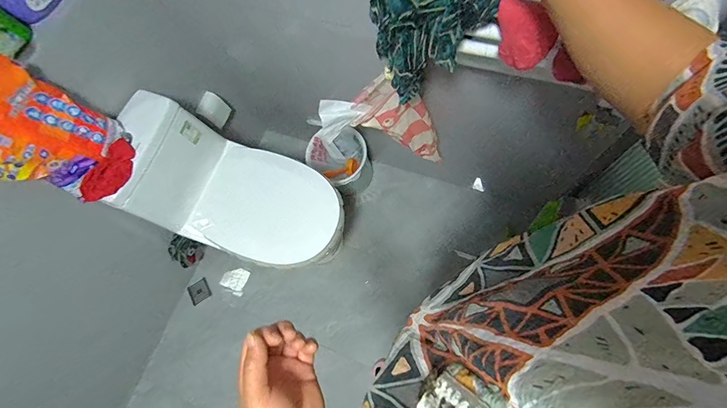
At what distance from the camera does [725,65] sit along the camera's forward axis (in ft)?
0.975

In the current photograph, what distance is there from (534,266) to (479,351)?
0.108 meters

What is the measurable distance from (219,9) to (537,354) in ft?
4.899

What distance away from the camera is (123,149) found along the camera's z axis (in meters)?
1.000

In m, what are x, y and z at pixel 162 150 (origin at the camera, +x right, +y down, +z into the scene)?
(-0.605, -0.160, 1.083)

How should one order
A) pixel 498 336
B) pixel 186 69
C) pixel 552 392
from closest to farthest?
pixel 552 392, pixel 498 336, pixel 186 69

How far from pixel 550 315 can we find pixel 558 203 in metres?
0.846

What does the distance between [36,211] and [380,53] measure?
1479 millimetres

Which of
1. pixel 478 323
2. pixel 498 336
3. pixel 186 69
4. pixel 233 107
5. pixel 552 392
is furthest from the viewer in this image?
pixel 233 107

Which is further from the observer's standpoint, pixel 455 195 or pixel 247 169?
pixel 455 195

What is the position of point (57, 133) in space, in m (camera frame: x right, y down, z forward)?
(-0.748, -0.174, 0.881)

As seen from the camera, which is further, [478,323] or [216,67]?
[216,67]

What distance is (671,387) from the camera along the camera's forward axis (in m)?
0.149

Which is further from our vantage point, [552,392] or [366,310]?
[366,310]

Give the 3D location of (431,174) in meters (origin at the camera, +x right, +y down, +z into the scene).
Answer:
(0.302, -0.131, 1.603)

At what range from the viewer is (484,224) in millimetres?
1375

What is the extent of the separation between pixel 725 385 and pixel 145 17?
5.086 ft

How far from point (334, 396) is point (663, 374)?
126.7 centimetres

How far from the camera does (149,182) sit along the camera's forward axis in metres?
1.080

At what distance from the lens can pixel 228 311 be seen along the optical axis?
1582 millimetres

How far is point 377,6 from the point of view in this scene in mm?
583

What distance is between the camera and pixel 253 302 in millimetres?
1572

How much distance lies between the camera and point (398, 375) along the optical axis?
0.350 m
